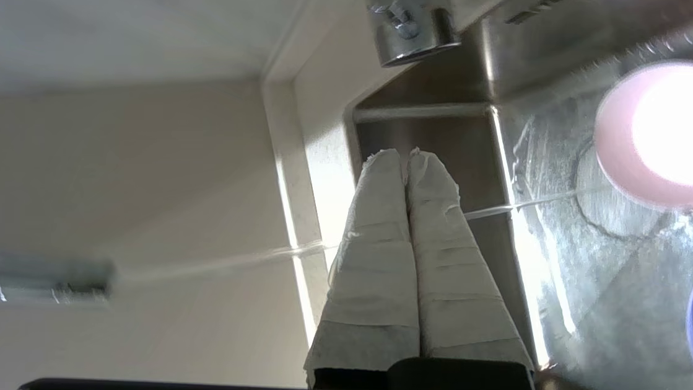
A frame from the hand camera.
**Question:** Find the pale pink bowl and give the pixel.
**Answer:** (671, 132)

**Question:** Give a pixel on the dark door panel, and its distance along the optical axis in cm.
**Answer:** The camera can't see the dark door panel from here.

